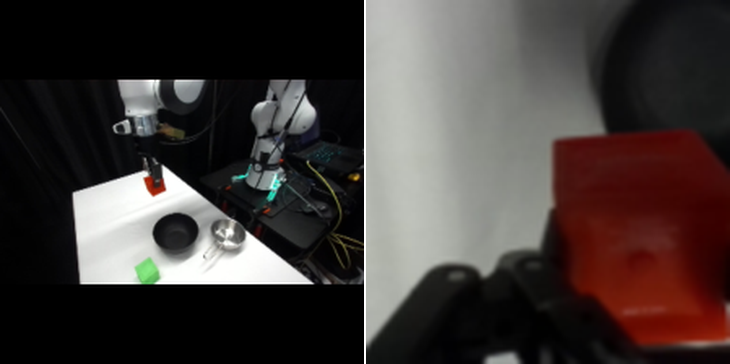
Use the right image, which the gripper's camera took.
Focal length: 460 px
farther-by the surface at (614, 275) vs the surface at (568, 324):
5cm.
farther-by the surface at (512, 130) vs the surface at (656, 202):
24cm.
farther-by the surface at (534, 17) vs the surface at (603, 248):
21cm.
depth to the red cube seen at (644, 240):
13cm.
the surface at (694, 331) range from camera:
14cm.
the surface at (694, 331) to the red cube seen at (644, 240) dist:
4cm.
